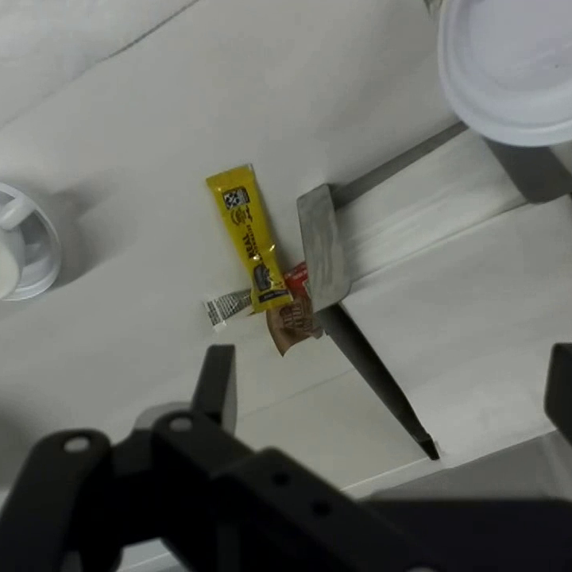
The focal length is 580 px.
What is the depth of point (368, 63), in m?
0.327
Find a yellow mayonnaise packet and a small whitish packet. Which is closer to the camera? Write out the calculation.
Yellow mayonnaise packet: at (234, 183), depth ≈ 36.5 cm
Small whitish packet: at (223, 307), depth ≈ 41.4 cm
Comparison: 36.5 < 41.4
Closer: yellow mayonnaise packet
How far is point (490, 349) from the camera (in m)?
0.332
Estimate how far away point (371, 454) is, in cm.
53.4
